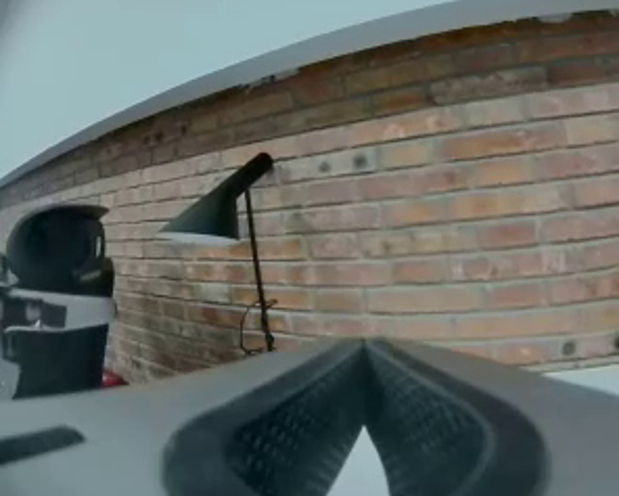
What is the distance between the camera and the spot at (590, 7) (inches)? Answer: Roughly 12.7 in.
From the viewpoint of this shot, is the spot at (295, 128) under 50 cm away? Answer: No.
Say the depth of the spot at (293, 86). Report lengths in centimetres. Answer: Roughly 69.2 cm.
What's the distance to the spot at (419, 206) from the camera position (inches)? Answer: Roughly 23.5 in.
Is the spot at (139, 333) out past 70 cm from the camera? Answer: Yes.
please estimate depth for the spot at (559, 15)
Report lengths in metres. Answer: Roughly 0.391 m.
